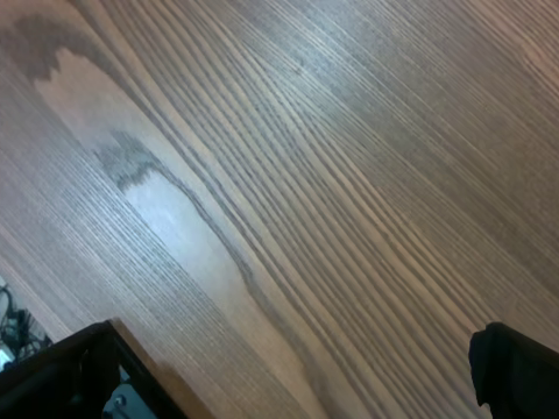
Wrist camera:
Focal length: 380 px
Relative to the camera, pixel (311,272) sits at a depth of 27.6 cm.
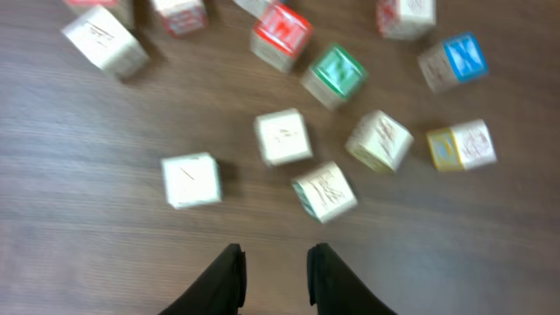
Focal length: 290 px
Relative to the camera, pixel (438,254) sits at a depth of 24.0 cm.
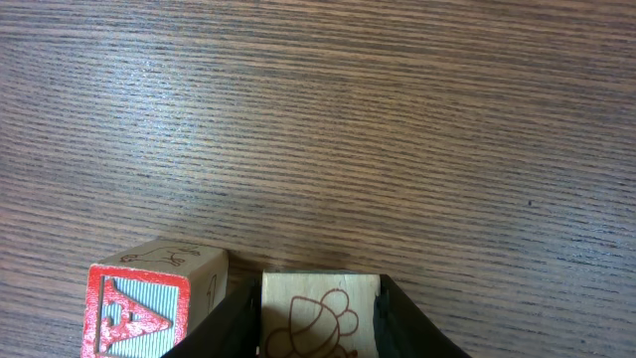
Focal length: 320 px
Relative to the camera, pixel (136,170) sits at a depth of 11.9 cm.
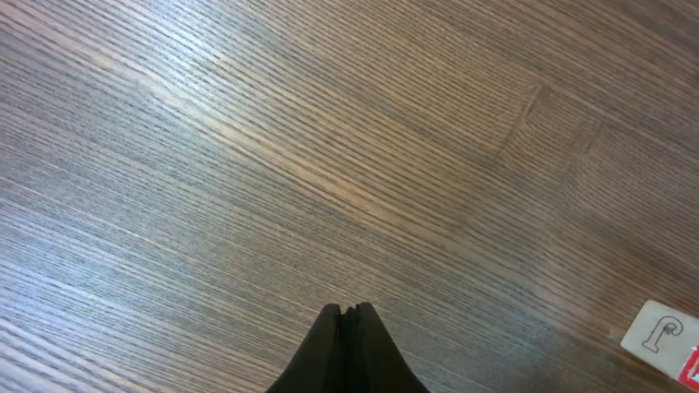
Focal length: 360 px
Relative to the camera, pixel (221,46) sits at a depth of 16.1 cm.
